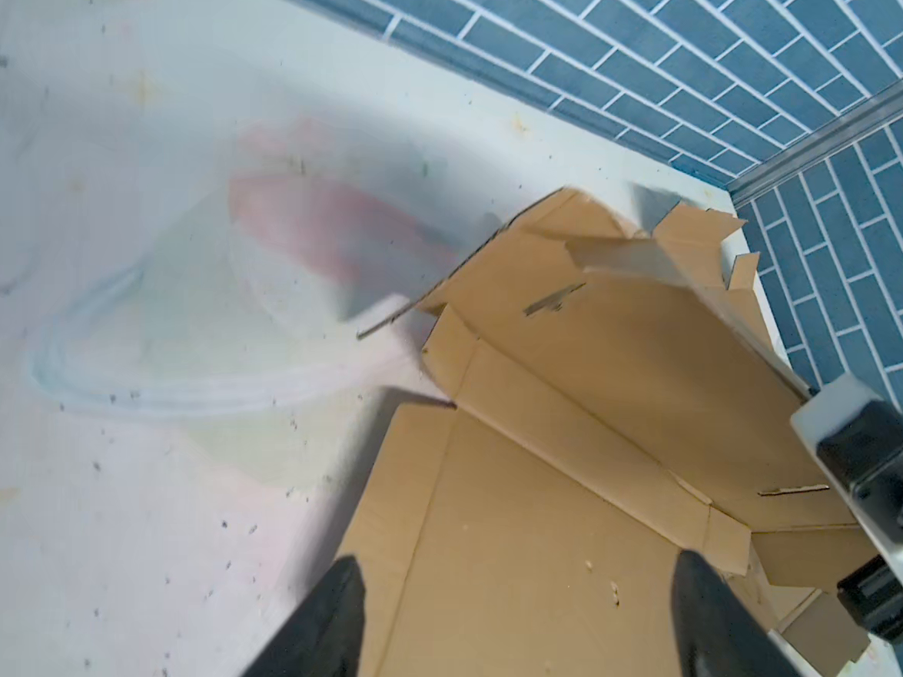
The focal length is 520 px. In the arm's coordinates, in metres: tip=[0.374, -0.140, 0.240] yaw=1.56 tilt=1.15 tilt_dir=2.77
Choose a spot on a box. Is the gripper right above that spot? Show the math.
Box: pixel (612, 450)
Spot straight below the gripper: (207, 611)
Gap right in the picture: about 0.267 m
Gap up in the picture: about 0.104 m
Picture right, in the arm's axes = (cos(yaw), sin(yaw)) = (cos(1.56), sin(1.56)) = (0.011, 1.000)
Picture up, in the arm's axes = (-sin(yaw), cos(yaw)) = (-1.000, 0.011)
Move = gap right * picture right + gap up * picture up = 0.267 * (0.011, 1.000) + 0.104 * (-1.000, 0.011) = (-0.101, 0.268) m
Target = tip + move = (0.374, -0.140) + (-0.101, 0.268) = (0.273, 0.128) m
Length of the move = sqrt((-0.101)^2 + 0.268^2) = 0.286 m
Lined up (within 0.02 m)? 0.286 >= 0.02, so no
